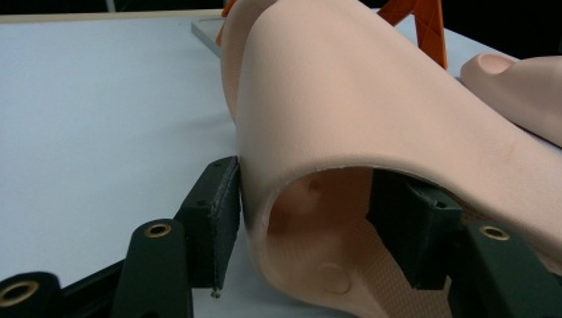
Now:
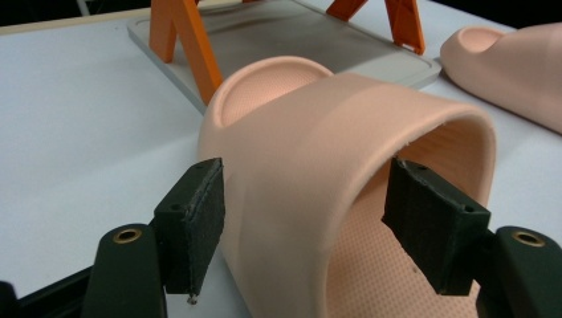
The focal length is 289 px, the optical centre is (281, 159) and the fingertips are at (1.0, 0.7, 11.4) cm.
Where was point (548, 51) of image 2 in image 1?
[553, 78]
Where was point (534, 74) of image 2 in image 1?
[541, 96]
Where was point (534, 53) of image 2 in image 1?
[542, 79]
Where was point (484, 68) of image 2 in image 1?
[499, 87]
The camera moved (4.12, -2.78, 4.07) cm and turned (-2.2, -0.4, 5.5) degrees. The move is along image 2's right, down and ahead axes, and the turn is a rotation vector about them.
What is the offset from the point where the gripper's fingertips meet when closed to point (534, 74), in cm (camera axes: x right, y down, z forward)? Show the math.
In image 1: (541, 96)
Lens distortion: small, but the parallax is too slight for a reliable depth
Estimated depth: about 23.5 cm
Right of the camera: about 20.9 cm
Down from the camera: about -6.9 cm
Offset = (right, down, depth) - fingertips = (20.9, -6.9, 23.5) - (1.0, 0.7, 11.4) = (19.9, -7.6, 12.1) cm
If I closed now, would that point be between the fingertips? no
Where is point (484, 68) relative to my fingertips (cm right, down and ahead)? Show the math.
In image 1: (499, 87)
Lens distortion: small
Corrected for the turn = (499, 87) rotated by (2.2, 0.4, -5.5) degrees = (496, 54)
Parallax in y = 54 - 68 = -14 px
Pixels from centre = 54 - 159 = -105 px
Depth = (focal length * move down - pixels from centre * move ahead) / parallax = (289 * (-2.78) - (-105) * 4.07) / (-14) = (-803.42 - (-427.35)) / (-14) = -376.07 / (-14) = 26.9 cm
Right of the camera: about 19.2 cm
Down from the camera: about -8.6 cm
Offset = (right, down, depth) - fingertips = (19.2, -8.6, 26.9) - (1.0, 0.7, 11.4) = (18.2, -9.3, 15.5) cm
If I closed now, would that point be between the fingertips? no
